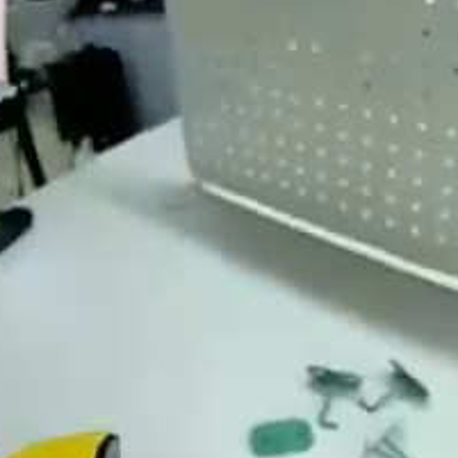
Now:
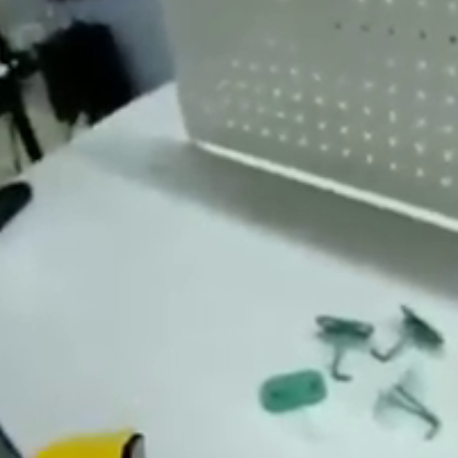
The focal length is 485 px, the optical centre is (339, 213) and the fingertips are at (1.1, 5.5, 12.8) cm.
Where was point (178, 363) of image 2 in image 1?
[170, 401]
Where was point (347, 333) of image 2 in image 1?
[336, 383]
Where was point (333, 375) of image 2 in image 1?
[320, 424]
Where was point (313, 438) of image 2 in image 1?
out of view
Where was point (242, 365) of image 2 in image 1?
[230, 407]
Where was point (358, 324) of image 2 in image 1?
[348, 375]
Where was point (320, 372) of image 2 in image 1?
[308, 421]
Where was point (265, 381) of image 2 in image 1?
[254, 426]
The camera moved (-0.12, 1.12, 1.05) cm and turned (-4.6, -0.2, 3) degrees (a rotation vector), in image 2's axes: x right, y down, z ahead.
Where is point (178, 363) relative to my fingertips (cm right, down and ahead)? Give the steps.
In image 1: (170, 401)
Lens distortion: too large to triangulate
Estimated depth ≈ 34.1 cm
Right of the camera ≈ -12.2 cm
Down from the camera ≈ 11.4 cm
From the fingertips = (right, down, depth) − fingertips = (-12.2, 11.4, 34.1) − (1.1, 5.5, 12.8) = (-13.3, 5.9, 21.3) cm
Is that point where the fingertips would close? no
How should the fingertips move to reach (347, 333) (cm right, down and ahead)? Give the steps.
In image 1: (336, 383)
Lens distortion: small
With the camera's turn undone = (336, 383) rotated by (4.6, 0.2, -3) degrees = (345, 340)
Shift in y = 340 − 333 = 7 px, too small to triangulate
Estimated depth ≈ 35.6 cm
Right of the camera ≈ 0.6 cm
Down from the camera ≈ 9.1 cm
From the fingertips = (right, down, depth) − fingertips = (0.6, 9.1, 35.6) − (1.1, 5.5, 12.8) = (-0.5, 3.6, 22.8) cm
Is that point where the fingertips would close? no
